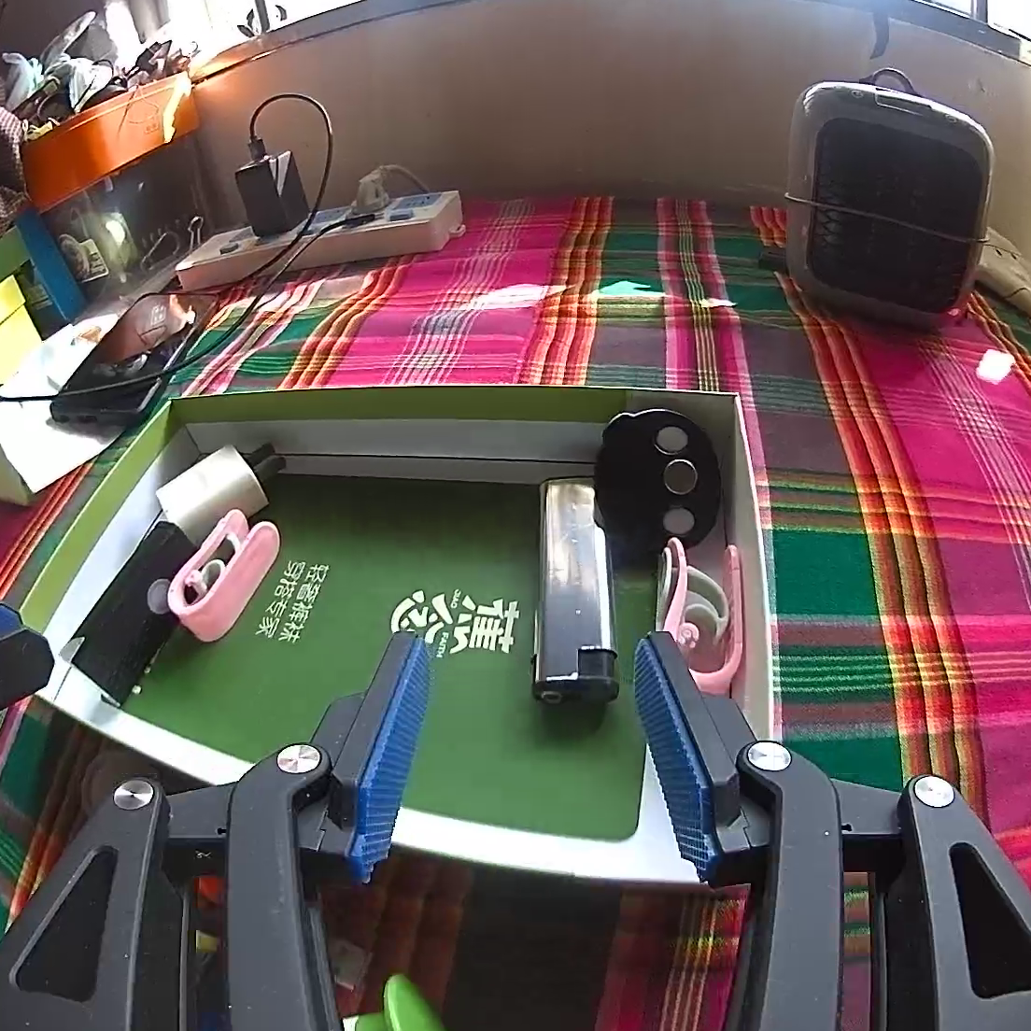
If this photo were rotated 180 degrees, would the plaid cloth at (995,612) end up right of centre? no
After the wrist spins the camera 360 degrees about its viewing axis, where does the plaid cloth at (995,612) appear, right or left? right
